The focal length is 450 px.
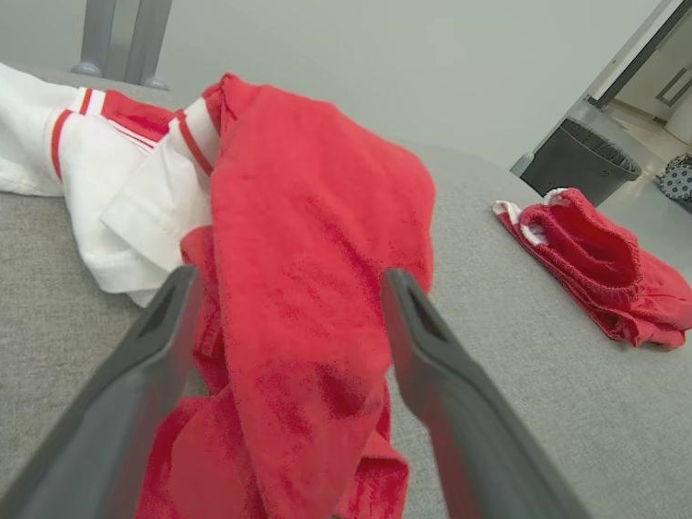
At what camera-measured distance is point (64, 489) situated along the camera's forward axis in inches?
2.14

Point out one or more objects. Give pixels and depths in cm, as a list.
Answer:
- dark bin (577, 163): 123.3 cm
- red cloth (295, 263): 11.8 cm

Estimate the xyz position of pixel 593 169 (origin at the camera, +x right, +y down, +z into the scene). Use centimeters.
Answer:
(62.2, -22.9, 123.4)

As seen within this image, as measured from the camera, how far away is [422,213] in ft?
0.45

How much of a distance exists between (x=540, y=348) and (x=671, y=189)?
2.65 m

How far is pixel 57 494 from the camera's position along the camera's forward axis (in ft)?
0.17

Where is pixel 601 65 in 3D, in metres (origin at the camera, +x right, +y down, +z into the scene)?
(0.533, -0.409, 1.013)

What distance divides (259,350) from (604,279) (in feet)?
1.19

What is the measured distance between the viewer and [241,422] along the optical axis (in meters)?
0.10

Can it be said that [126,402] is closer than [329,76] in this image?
Yes

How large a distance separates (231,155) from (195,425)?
7.8 cm

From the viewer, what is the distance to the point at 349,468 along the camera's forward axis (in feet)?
0.39

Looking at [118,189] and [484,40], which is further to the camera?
[484,40]

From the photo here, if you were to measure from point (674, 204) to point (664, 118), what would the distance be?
2.14 meters

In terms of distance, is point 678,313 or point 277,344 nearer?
point 277,344

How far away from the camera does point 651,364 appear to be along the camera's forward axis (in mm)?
387

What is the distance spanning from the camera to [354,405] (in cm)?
11.6

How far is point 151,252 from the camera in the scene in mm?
156
